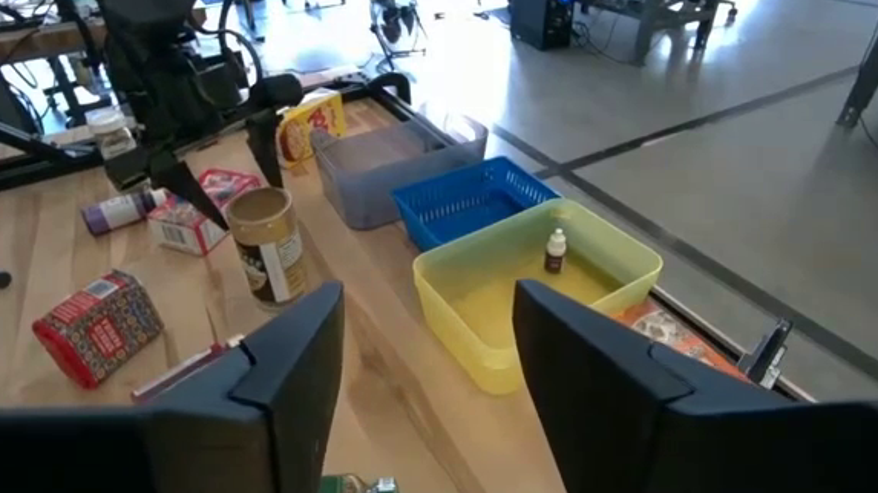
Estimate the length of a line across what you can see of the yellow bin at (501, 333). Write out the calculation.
True size ≈ 19.4 cm
Opposite edges: (440, 342), (610, 223)
Size in pixels = √((610 − 440)² + (342 − 223)²) = 208 px
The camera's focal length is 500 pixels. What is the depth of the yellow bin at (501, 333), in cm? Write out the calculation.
Distance = focal length × true size ÷ size in pixels = 500 × 19.4 ÷ 208 = 46.6 cm
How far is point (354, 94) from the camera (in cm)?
88.8
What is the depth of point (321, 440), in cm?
8.4
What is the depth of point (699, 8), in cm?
320.8
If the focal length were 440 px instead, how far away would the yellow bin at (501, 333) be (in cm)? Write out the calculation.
Distance = focal length × true size ÷ size in pixels = 440 × 19.4 ÷ 208 = 41.0 cm
